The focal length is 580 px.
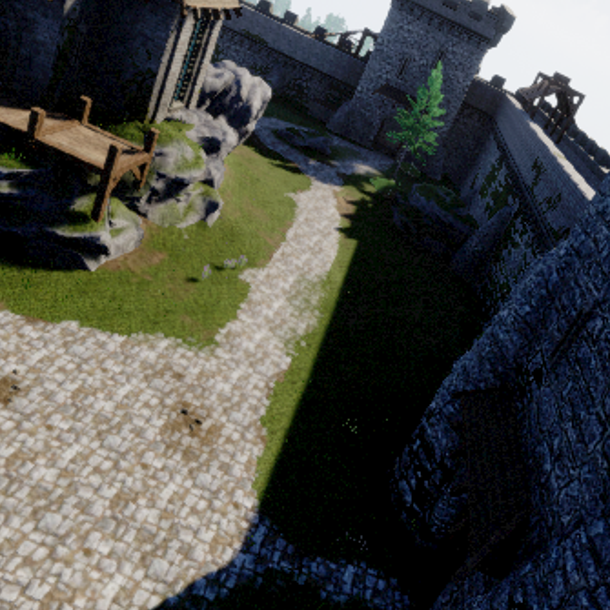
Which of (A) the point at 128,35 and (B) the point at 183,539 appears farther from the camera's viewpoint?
(A) the point at 128,35

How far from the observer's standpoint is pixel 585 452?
37.2 ft

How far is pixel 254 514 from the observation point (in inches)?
705

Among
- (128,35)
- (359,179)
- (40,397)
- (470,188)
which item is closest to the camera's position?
(40,397)

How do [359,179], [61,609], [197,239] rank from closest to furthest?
[61,609] → [197,239] → [359,179]

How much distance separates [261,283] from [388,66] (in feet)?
115

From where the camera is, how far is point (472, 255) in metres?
37.2

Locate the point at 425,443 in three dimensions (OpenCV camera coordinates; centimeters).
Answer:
(407, 443, 1943)

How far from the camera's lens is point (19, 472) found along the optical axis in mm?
16561

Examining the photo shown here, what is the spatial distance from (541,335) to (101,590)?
12.3 metres

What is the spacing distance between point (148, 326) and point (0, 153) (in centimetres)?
810

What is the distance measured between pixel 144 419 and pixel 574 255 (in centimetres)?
1364

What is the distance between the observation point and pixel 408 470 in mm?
19771

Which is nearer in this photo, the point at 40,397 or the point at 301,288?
the point at 40,397

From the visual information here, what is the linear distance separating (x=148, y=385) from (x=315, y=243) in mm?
15768

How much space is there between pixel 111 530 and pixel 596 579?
37.6 ft

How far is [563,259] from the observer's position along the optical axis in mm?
15849

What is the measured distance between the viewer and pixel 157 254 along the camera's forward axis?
26.5 meters

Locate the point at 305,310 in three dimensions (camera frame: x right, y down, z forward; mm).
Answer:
(189, 98, 27472)

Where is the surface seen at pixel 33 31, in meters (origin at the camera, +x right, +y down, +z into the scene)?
(-10.37, -10.78, 23.48)

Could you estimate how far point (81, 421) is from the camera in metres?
18.4

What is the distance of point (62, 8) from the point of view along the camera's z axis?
2277 centimetres

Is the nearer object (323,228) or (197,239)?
(197,239)
